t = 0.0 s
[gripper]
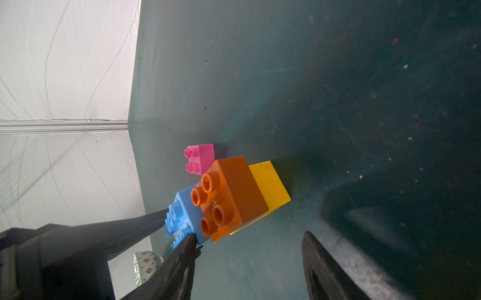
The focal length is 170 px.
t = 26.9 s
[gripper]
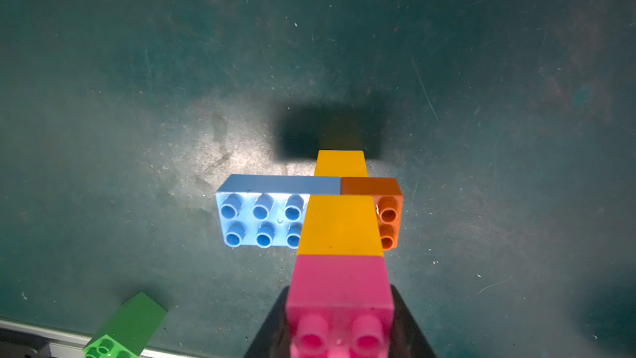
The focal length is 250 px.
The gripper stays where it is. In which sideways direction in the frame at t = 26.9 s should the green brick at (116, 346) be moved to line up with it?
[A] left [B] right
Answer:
[B]
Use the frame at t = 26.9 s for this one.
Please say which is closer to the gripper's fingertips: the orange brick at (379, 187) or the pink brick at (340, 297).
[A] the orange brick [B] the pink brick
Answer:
[B]
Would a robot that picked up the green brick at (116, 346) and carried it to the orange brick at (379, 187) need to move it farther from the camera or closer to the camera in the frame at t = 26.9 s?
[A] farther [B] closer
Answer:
[B]
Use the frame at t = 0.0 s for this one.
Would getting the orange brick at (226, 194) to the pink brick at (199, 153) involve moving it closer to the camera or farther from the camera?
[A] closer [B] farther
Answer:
[B]
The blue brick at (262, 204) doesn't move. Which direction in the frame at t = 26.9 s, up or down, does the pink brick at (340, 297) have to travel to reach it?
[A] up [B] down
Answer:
[A]
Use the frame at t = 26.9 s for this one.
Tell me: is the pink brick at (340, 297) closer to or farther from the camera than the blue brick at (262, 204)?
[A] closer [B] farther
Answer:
[A]
